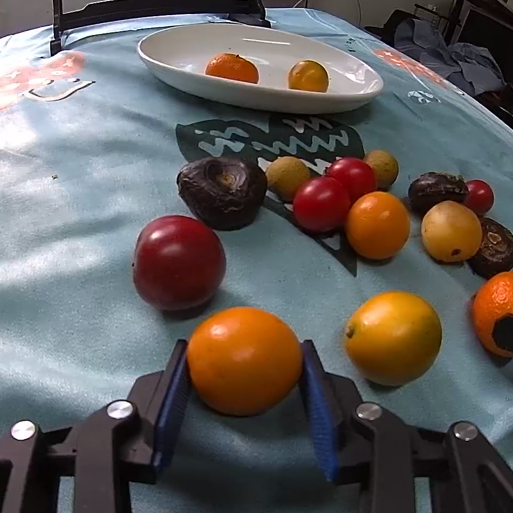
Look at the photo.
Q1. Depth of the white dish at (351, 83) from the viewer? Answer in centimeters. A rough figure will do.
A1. The depth is 32 centimetres.

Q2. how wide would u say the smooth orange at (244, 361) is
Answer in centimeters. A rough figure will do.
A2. Around 4 centimetres, I'd say.

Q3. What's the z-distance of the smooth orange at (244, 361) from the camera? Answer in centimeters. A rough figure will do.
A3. The camera is 10 centimetres from the smooth orange at (244, 361).

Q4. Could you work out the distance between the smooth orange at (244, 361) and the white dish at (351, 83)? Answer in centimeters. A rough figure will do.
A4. The distance is about 35 centimetres.

